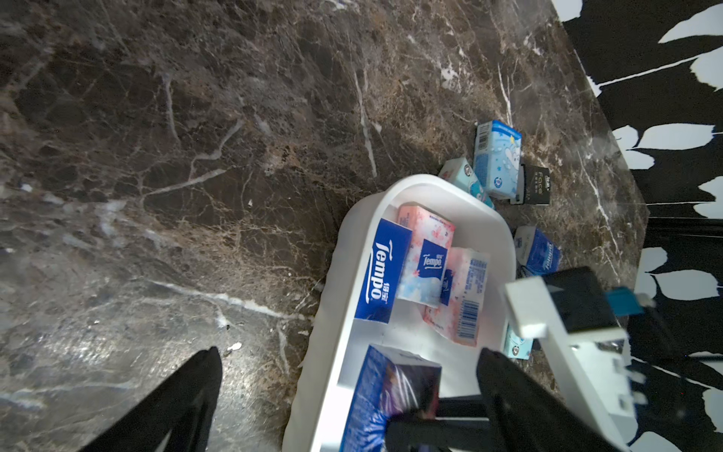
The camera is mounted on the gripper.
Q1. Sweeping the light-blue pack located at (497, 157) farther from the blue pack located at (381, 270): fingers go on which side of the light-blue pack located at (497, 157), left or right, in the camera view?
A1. left

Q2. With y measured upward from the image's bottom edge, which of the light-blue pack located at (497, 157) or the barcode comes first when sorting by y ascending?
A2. the barcode

